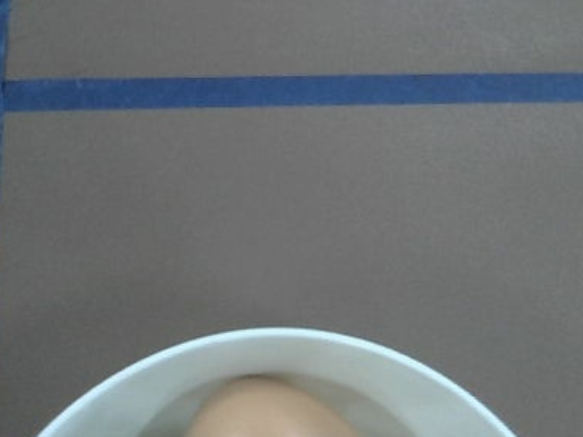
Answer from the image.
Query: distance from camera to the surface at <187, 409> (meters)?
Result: 0.159
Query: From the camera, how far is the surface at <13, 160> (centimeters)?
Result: 20.0
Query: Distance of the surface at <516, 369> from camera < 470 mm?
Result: yes
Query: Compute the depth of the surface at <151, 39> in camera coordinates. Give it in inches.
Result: 8.6
